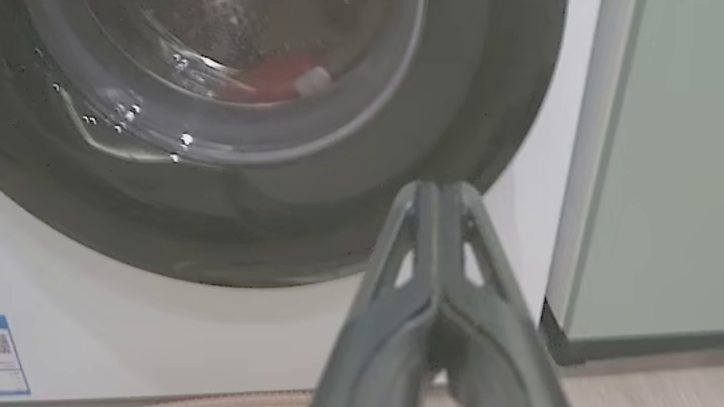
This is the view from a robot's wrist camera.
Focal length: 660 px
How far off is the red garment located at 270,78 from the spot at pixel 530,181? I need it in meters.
0.252 m

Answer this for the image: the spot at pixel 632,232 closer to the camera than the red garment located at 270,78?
No

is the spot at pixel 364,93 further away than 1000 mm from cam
No

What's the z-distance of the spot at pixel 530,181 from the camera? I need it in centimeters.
60.0 cm

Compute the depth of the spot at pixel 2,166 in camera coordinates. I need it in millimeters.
551 mm

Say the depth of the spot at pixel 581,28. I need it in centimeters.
51.5 cm

